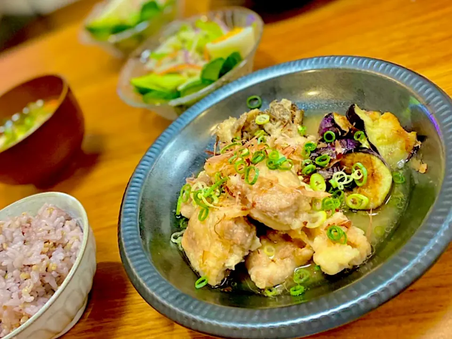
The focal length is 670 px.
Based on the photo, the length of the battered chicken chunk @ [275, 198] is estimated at 0.05 m.
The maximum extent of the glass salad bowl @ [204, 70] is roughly 0.13 m.
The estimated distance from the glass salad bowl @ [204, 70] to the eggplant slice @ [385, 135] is 0.16 m.
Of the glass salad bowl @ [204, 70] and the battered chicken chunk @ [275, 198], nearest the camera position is the battered chicken chunk.
